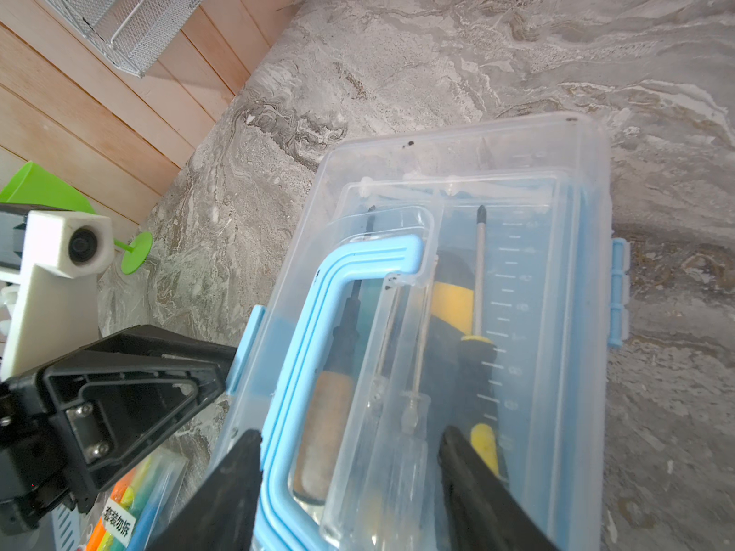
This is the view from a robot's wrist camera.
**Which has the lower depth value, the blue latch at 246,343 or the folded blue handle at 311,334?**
the folded blue handle

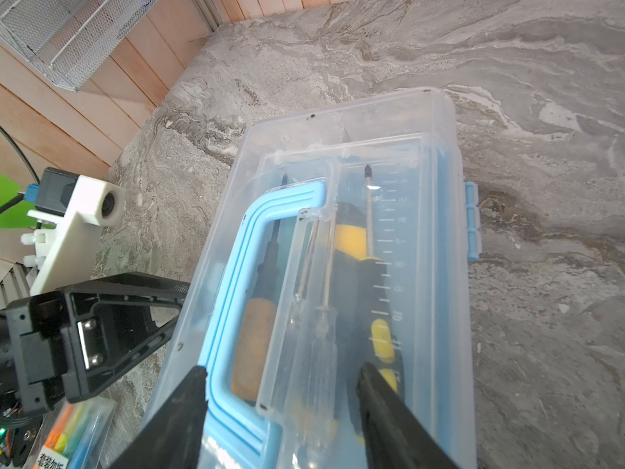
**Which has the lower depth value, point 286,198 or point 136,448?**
point 136,448

